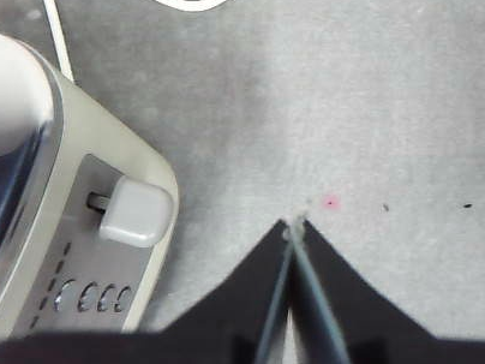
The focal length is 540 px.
I need to move sideways to line up with the pale knob, and the move is 2.7 inches left.
Depth-wise, along the approach, the pale knob lies in front of the fingers by 3.2 inches.
The sideways correction needed to align the end effector with the toaster is 4.1 inches left.
Only counting the approach direction, the toaster is forward of the fingertip plane by 2.0 inches.
